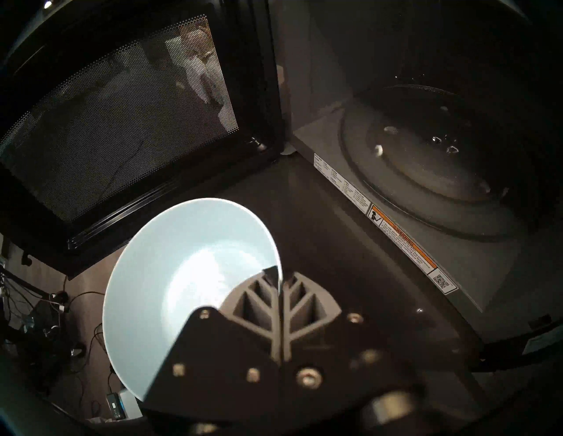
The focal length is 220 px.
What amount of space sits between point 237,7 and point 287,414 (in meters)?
0.298

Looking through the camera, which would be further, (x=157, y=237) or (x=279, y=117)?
(x=279, y=117)

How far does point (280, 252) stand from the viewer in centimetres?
28.3

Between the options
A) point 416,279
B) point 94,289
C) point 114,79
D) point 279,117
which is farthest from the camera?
point 94,289

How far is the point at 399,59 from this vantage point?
14.16 inches

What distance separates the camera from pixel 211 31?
0.197 metres

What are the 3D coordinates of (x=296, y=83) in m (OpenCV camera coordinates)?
(0.025, -0.182, 0.289)

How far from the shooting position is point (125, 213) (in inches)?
11.09

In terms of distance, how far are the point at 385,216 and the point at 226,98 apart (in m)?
0.248

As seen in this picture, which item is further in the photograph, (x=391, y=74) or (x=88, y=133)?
(x=391, y=74)

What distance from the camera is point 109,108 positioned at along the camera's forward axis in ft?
0.639

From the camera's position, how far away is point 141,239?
0.139 metres

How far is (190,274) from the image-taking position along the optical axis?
0.159 metres

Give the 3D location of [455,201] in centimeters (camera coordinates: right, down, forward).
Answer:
(21.8, -1.3, 23.8)

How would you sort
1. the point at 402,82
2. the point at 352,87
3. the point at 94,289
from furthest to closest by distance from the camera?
1. the point at 94,289
2. the point at 402,82
3. the point at 352,87

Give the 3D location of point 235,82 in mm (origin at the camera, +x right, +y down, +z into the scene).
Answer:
(-54, -163, 255)

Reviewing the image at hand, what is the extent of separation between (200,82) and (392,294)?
1.095ft

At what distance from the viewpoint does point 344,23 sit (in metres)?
0.255

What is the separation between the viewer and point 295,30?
23.1cm

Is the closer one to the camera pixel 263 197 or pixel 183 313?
pixel 183 313

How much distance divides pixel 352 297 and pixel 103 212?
1.134ft

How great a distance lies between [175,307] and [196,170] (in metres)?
0.210

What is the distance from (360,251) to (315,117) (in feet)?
0.757
